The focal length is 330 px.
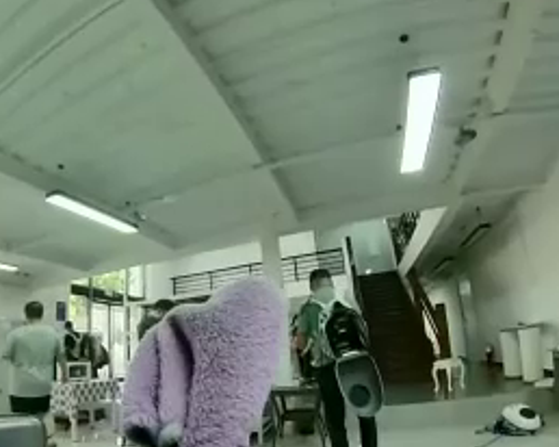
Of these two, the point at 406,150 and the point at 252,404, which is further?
the point at 406,150

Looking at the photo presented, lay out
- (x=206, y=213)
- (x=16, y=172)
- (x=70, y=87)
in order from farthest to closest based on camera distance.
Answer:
(x=206, y=213) > (x=16, y=172) > (x=70, y=87)

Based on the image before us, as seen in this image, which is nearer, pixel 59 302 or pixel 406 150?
pixel 406 150

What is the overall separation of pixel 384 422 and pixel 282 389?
1730mm

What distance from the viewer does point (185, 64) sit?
2.06 metres

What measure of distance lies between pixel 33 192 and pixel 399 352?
592.6 centimetres

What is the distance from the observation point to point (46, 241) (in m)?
3.99

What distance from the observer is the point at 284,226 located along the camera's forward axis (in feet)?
15.91

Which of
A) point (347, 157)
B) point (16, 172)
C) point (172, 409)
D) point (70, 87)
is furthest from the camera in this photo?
point (347, 157)

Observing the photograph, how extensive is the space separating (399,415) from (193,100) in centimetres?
451.2

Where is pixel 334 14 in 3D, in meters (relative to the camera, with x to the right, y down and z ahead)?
(0.423, -1.418, 2.155)

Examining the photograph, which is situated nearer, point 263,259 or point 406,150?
point 406,150

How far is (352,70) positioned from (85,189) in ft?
9.89

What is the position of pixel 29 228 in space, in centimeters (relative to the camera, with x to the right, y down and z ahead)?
(-333.6, -4.5, 358.4)

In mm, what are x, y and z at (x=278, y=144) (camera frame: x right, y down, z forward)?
(2, -808, 3405)

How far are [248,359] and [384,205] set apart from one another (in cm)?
491.0

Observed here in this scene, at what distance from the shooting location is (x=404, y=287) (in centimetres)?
578.2

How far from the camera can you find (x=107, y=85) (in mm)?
2239

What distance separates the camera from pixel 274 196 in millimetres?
4234

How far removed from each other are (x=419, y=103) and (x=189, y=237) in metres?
3.74

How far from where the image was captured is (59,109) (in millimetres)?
2283

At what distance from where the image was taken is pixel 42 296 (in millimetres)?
4195

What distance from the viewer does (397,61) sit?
2.61 m
